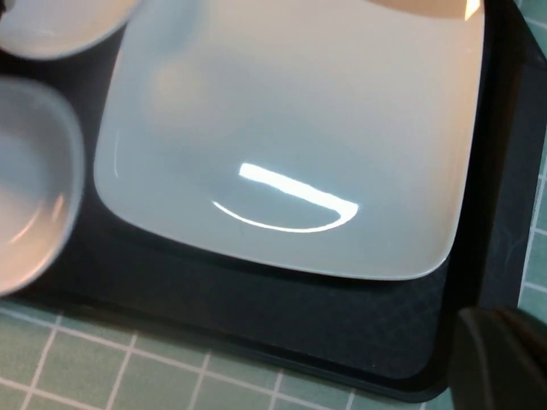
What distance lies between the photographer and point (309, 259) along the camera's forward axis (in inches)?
12.98

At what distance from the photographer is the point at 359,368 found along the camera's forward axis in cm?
33.0

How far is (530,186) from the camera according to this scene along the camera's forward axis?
0.336m

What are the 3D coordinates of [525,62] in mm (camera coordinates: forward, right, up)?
(355, 175, 99)

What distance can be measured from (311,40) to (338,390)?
0.243m

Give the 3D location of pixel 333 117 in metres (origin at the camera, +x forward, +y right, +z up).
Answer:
(0.364, 0.042, 0.062)

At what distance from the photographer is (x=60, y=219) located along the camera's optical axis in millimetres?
320

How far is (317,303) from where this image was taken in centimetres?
33.7

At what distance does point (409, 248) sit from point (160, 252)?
0.164m

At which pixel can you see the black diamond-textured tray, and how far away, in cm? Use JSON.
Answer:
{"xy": [326, 324], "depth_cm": 33.4}

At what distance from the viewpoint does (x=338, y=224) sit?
1.138ft

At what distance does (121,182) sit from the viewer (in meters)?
0.337

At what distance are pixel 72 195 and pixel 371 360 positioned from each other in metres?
0.215

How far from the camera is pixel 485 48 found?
381 millimetres

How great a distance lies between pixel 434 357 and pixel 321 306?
0.267 ft
